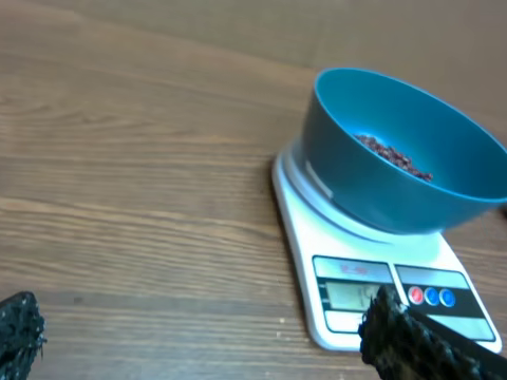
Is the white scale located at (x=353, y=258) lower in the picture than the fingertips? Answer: no
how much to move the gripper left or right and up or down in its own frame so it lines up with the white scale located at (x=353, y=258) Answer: 11.0 centimetres to the right and 8.9 centimetres down
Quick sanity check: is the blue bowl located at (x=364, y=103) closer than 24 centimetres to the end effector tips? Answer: no
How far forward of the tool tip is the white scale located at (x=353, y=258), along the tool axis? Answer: 14.2 centimetres
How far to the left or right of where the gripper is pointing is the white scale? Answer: 11.0 centimetres to the right
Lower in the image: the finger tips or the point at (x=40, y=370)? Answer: the point at (x=40, y=370)
